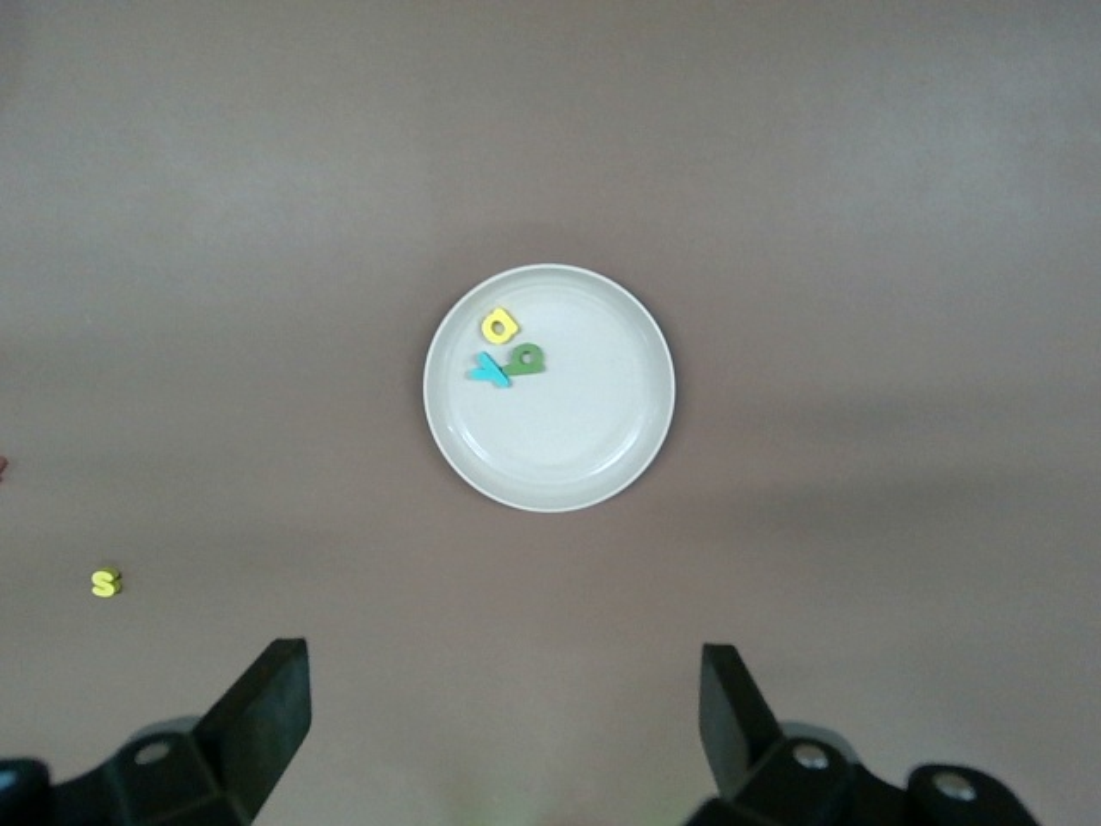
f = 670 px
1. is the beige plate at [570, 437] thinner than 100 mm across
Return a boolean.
False
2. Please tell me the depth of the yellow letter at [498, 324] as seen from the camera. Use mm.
The camera is 532 mm from the yellow letter at [498, 324].
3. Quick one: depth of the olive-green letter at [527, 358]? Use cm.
Close to 53.9 cm.
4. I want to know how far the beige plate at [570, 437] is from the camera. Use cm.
I'd estimate 55.4 cm.
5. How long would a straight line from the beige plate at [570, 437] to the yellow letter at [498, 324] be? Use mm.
Approximately 110 mm.
